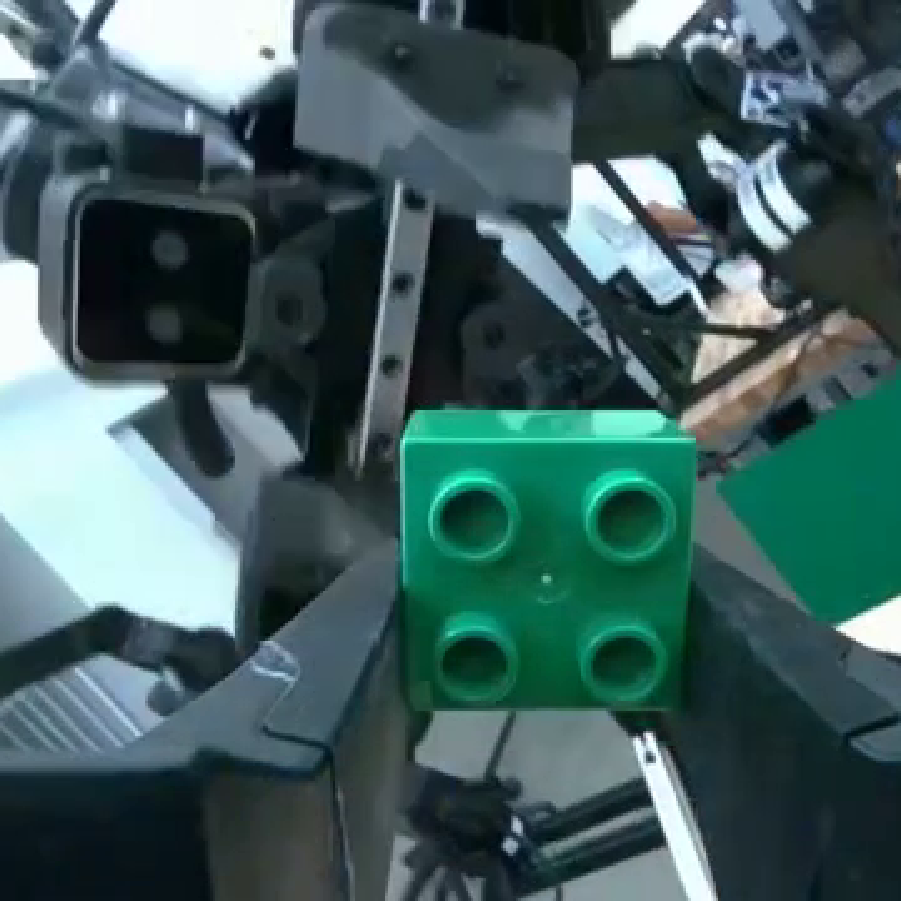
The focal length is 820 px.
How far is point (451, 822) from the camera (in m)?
0.787
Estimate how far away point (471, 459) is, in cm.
8.8
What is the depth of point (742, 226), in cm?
45.2
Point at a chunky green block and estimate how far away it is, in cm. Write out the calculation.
Location: (546, 594)
Edges: (400, 559), (691, 562)
Size in pixels = √((691 - 400)² + (562 - 559)²) = 291 px
Physical size ≈ 3.2 cm
Depth = focal length · physical size / size in pixels = 820 · 3.2 / 291 = 9.0 cm
